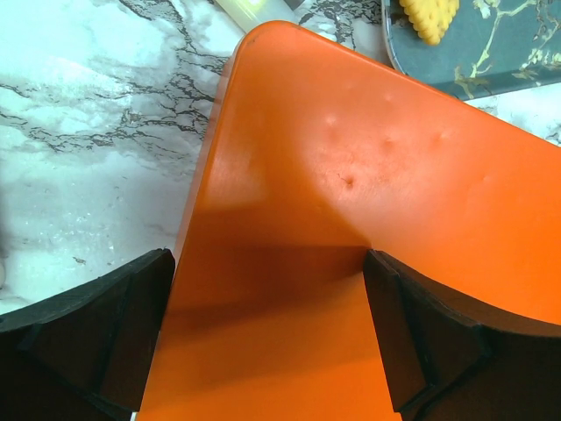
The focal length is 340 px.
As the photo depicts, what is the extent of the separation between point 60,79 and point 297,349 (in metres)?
0.165

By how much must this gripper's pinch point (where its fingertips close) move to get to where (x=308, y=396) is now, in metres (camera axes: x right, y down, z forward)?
(0.019, 0.068, 0.014)

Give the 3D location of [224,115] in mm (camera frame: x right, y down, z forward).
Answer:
(-20, -34, 117)

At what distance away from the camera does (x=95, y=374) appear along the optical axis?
0.282 feet

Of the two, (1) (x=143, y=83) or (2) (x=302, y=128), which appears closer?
(2) (x=302, y=128)

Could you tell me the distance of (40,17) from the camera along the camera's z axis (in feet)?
0.489

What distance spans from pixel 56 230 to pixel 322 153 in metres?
0.143

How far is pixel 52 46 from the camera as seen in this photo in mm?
153

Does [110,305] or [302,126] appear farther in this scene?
[302,126]

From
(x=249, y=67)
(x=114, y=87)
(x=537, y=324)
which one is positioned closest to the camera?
(x=537, y=324)

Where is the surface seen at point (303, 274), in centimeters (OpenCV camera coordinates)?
(0.8, 2.4, 14.2)

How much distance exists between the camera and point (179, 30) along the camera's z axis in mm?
166

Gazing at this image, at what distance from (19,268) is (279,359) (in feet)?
0.463

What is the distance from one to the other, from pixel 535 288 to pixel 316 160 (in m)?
0.149

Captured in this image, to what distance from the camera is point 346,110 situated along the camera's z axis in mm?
128

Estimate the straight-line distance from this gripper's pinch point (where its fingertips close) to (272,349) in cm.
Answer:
4.0

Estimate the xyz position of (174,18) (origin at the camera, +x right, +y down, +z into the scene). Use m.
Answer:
(-0.052, -0.094, 0.164)

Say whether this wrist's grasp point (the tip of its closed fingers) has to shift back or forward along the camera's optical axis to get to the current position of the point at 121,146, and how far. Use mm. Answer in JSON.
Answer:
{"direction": "forward", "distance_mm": 24}

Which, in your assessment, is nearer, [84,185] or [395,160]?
[395,160]

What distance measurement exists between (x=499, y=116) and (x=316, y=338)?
7.92 inches

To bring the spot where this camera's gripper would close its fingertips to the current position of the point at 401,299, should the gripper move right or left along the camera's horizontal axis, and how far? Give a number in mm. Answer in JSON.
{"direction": "right", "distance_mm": 43}

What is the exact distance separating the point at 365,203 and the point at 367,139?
2.6 centimetres

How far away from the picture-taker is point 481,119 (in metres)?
0.147

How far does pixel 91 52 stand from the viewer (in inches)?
6.22

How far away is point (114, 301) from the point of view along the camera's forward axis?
0.096 metres

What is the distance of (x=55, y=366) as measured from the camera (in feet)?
0.233

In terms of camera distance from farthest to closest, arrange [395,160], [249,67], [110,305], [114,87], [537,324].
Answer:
1. [114,87]
2. [395,160]
3. [249,67]
4. [110,305]
5. [537,324]
